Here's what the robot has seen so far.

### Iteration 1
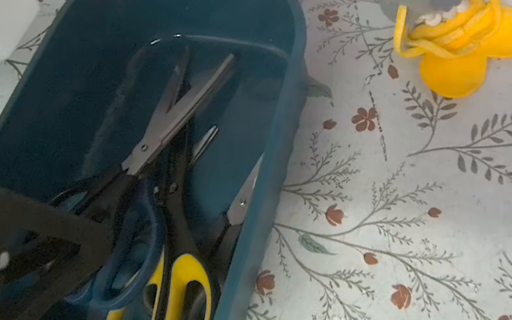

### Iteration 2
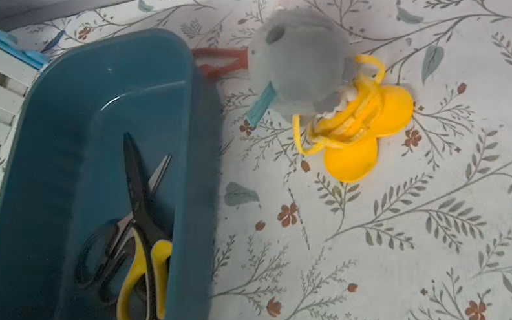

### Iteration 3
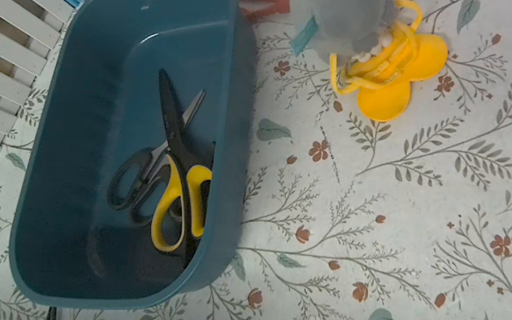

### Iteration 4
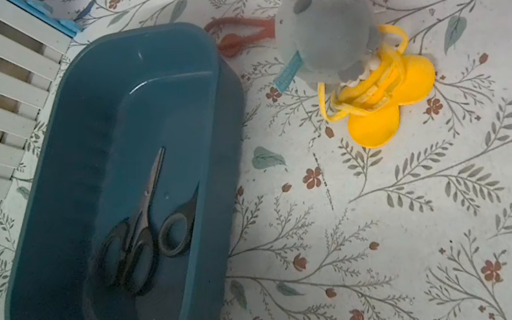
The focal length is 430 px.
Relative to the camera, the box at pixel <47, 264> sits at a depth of 402 mm.
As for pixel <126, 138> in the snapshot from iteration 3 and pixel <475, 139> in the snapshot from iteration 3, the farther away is pixel <126, 138> in the snapshot from iteration 3.
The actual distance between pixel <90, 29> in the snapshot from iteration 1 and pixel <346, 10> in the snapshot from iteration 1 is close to 180 mm.
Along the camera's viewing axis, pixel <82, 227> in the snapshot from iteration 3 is 396 mm out.
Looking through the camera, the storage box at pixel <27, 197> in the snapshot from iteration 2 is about 392 mm away.
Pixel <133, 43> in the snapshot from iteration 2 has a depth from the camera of 387 mm.
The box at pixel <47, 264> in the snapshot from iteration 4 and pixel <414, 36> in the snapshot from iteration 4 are 350 mm apart.
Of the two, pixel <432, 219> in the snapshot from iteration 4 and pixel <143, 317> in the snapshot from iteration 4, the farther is pixel <143, 317> in the snapshot from iteration 4.
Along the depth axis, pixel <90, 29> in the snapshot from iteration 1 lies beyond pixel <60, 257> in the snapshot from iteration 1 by 98 mm.
